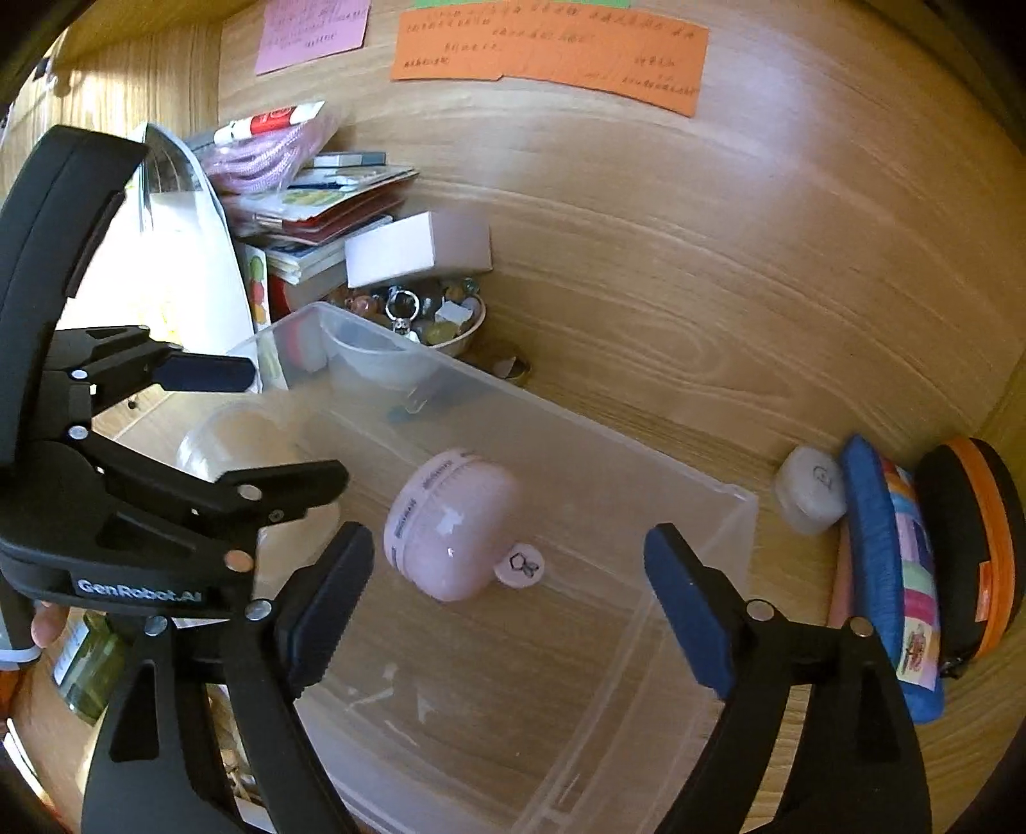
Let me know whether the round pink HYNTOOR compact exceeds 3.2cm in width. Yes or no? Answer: Yes
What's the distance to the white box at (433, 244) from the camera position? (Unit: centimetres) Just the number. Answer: 20.2
